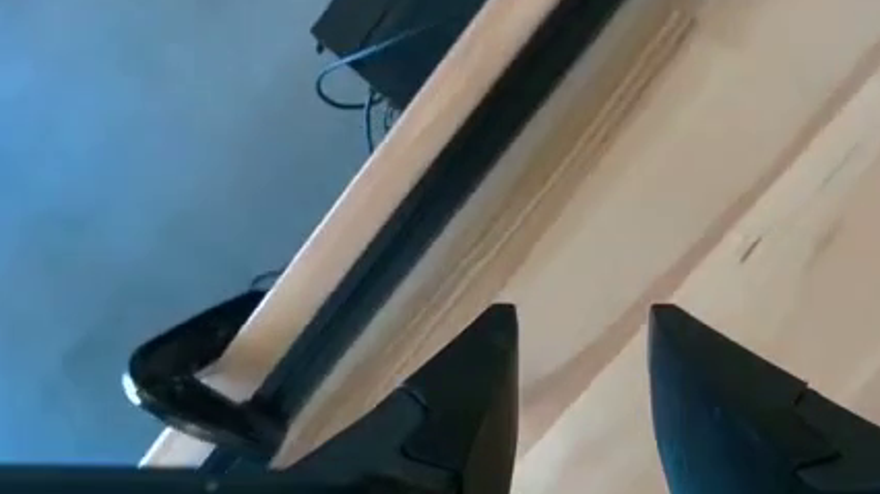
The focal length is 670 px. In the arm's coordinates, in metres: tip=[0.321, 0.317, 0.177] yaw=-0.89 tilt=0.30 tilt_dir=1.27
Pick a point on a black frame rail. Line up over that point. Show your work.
Black frame rail: pixel (482, 114)
Spot straight below the gripper: (625, 224)
Error right in the image ≈ -0.059 m
Error up in the image ≈ 0.046 m
Image right, in the arm's axes = (cos(yaw), sin(yaw)) = (cos(-0.89), sin(-0.89)) = (0.629, -0.777)
Image up, in the arm's axes = (-sin(yaw), cos(yaw)) = (0.777, 0.629)
Move = error right × image right + error up × image up = -0.059 × (0.629, -0.777) + 0.046 × (0.777, 0.629) = (-0.001, 0.075) m
Goal = tip + move = (0.321, 0.317) + (-0.001, 0.075) = (0.320, 0.392) m
Length of the move = √((-0.001)² + 0.075²) = 0.075 m
Lined up before the move (within 0.02 m)? 0.075 ≥ 0.02, so no
